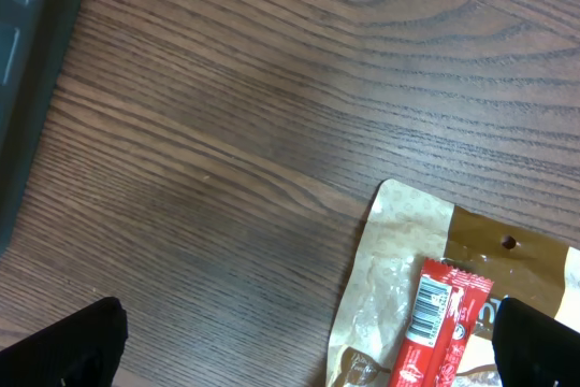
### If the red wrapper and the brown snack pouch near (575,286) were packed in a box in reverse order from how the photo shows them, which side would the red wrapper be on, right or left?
right

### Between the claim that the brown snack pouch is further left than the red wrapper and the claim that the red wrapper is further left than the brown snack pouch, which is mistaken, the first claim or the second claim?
the first claim

